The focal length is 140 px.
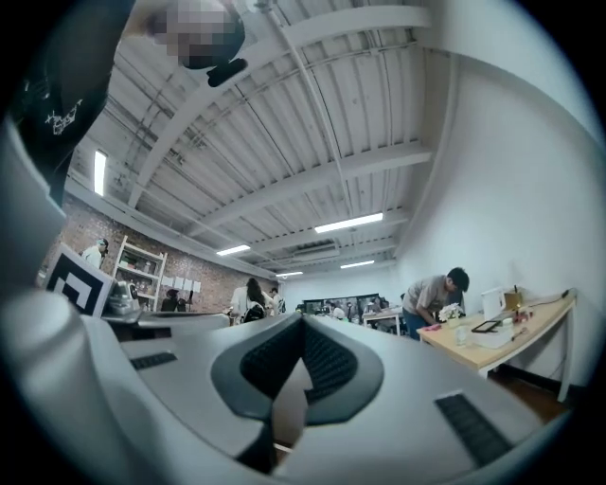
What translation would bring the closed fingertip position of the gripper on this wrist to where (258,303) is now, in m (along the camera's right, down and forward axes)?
(-0.526, 0.685, 1.485)

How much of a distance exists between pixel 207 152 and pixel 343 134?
195.9 cm

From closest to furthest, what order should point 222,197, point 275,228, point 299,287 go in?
point 222,197, point 275,228, point 299,287

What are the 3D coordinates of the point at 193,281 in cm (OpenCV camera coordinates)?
(-322.8, 117.3, 351.8)

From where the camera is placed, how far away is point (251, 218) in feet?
10.663

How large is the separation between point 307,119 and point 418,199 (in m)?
2.447

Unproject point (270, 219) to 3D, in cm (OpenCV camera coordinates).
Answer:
(-79.1, -53.8, 332.2)

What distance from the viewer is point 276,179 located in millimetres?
2306

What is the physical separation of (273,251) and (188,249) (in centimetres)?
265.5

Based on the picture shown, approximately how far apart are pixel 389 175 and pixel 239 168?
2.604 metres

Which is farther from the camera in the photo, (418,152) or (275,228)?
(275,228)

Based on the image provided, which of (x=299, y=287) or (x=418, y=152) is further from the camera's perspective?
(x=299, y=287)

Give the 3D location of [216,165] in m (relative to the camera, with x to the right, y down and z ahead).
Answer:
(-1.398, -1.229, 1.925)

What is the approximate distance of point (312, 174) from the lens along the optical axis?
2.030m

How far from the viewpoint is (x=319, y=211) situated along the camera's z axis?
123.73 inches

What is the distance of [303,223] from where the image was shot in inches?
139.10

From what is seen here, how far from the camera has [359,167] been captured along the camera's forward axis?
1.751 meters

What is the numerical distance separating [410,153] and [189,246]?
5347 mm

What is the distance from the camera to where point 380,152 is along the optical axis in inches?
67.36

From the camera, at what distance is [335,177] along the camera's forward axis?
1919 millimetres

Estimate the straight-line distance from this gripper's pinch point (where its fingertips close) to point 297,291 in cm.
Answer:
584.8

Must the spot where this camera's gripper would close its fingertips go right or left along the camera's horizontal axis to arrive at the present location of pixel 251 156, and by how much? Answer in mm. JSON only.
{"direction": "left", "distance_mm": 769}

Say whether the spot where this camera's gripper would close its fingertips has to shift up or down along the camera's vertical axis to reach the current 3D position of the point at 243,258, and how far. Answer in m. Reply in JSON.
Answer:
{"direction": "down", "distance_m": 0.543}

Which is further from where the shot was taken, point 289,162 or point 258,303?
point 289,162

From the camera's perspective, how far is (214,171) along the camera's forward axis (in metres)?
2.031

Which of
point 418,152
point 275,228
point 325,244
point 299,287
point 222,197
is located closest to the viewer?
point 418,152

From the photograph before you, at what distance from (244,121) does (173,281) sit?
4.079m
